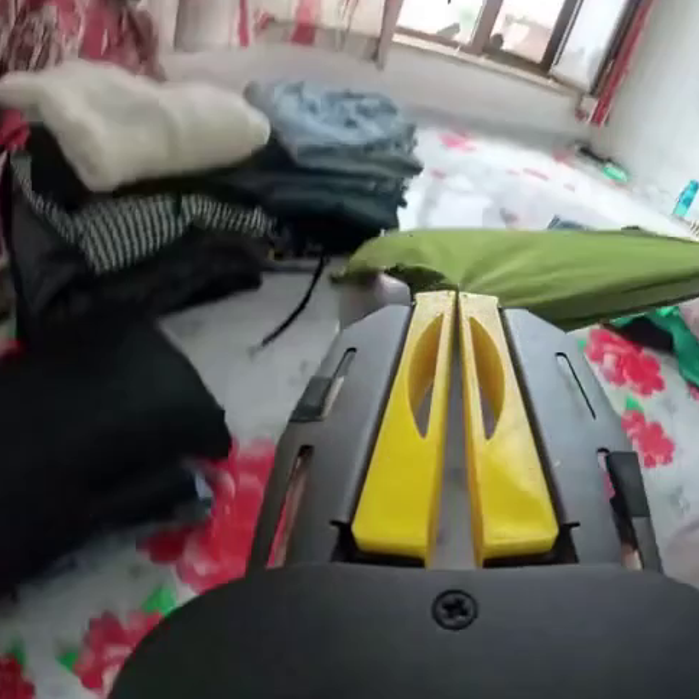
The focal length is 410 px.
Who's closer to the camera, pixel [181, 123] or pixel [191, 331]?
pixel [181, 123]

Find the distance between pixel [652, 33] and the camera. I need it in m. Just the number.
1.47

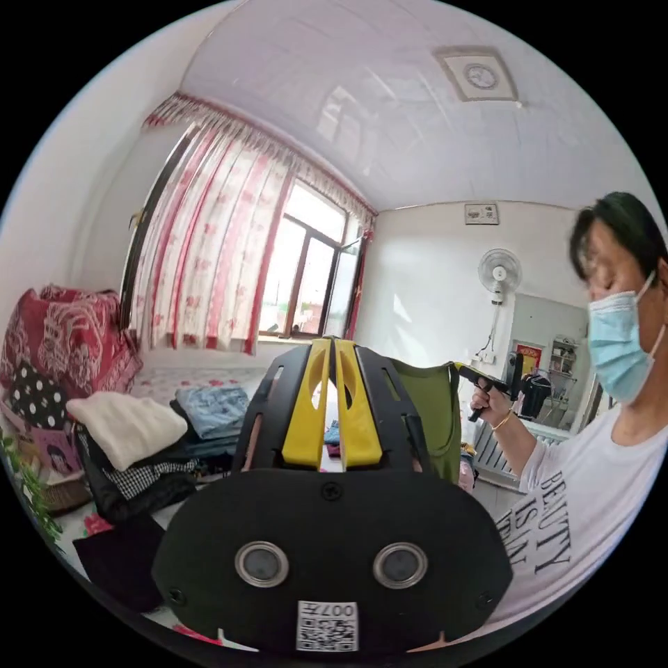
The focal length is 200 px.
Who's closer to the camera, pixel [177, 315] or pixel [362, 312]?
pixel [177, 315]

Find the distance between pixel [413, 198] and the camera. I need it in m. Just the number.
2.25

